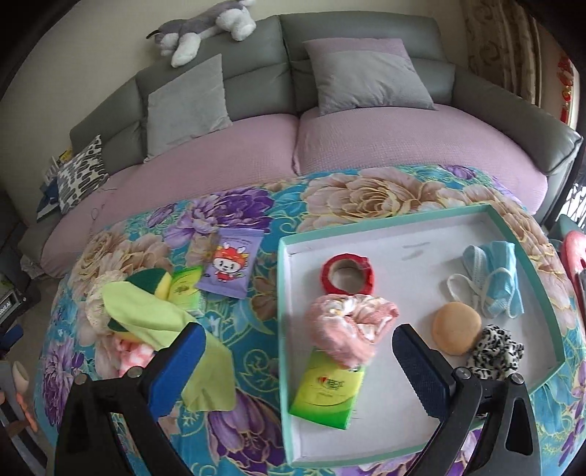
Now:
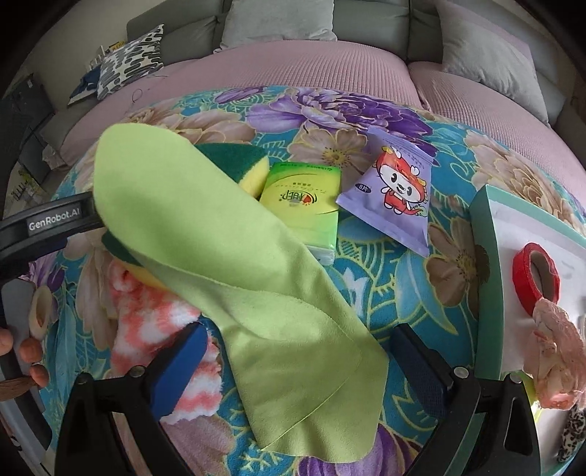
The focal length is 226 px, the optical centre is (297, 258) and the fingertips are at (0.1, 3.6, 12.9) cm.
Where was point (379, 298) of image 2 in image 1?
[225, 325]
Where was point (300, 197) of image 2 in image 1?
[182, 289]
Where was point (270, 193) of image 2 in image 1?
[172, 289]
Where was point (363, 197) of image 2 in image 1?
[208, 279]
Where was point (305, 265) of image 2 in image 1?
[186, 319]
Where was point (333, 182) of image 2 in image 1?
[196, 276]
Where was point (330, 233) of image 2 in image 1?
[195, 302]
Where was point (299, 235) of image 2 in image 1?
[182, 307]
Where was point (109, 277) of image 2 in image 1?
[114, 346]
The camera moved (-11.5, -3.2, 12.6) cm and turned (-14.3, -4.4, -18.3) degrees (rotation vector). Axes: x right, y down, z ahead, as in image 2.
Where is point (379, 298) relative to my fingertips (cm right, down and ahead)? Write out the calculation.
Match in image 1: (225, 325)
Lens distortion: too large to triangulate
Depth ≈ 11.7 cm
Right of the camera ≈ 4.5 cm
Down from the camera ≈ 2.2 cm
Offset = (right, down, depth) - fingertips = (4.5, 2.2, 11.7) - (0.1, 3.6, 12.9) = (4.4, -1.4, -1.2) cm
Would closing now pinch that exact spot? maybe
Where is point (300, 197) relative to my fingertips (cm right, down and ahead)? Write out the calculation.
Match in image 1: (182, 289)
Lens distortion: too large to triangulate
Depth ≈ 12.3 cm
Right of the camera = (x - centre x) · depth / focal length = (300 - 297) · 12.3 / 226 = 0.2 cm
Down from the camera = (y - centre y) · depth / focal length = (197 - 258) · 12.3 / 226 = -3.3 cm
Offset = (right, down, depth) - fingertips = (0.2, -3.3, 12.3) - (0.1, 3.6, 12.9) = (0.1, -6.9, -0.6) cm
Would closing now pinch that exact spot? no
